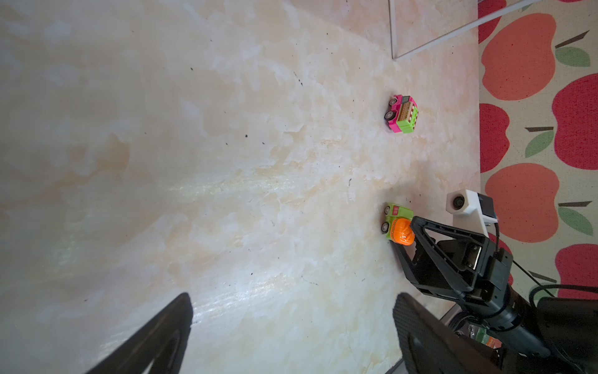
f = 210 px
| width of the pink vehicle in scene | 0.036 metres |
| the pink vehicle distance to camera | 0.275 metres |
